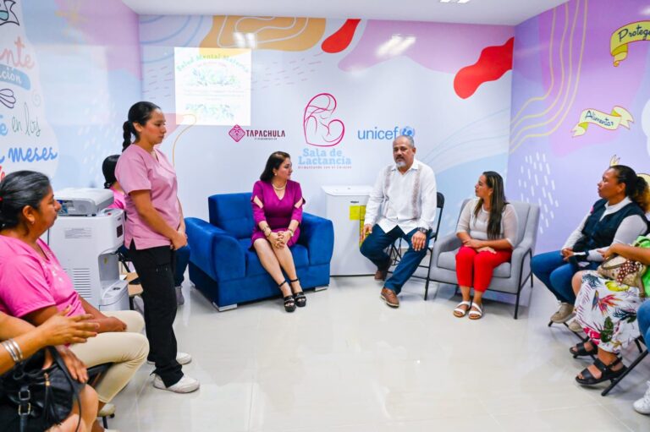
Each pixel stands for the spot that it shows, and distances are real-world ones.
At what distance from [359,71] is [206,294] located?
3.04m

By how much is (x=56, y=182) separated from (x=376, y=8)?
3.46 m

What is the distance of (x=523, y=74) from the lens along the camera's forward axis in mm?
5527

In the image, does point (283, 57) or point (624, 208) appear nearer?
point (624, 208)

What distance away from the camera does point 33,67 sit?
116 inches

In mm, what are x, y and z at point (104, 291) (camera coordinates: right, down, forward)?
(-1279, 437, 2730)

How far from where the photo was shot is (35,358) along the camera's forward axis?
5.33ft

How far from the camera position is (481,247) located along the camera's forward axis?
3.88 meters

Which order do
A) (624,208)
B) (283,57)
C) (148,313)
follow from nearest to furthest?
(148,313), (624,208), (283,57)

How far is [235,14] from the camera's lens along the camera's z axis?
16.8ft

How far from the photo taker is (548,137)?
5152 millimetres

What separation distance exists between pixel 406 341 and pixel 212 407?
1458mm

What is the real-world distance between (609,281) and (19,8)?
12.7ft

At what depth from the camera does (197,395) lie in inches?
104

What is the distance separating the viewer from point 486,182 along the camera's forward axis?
3898mm

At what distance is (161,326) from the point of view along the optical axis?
260 cm

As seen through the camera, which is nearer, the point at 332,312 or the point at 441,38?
the point at 332,312

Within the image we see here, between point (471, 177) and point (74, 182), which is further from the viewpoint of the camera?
point (471, 177)

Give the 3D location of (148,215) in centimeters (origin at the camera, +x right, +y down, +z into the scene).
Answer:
(-92, 0, 245)

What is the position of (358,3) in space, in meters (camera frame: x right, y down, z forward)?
(0.33, -2.11, 4.67)

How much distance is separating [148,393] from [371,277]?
2705 mm

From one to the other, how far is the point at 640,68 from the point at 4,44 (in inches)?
183

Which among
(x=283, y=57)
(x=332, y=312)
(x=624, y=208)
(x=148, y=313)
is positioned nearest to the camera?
(x=148, y=313)
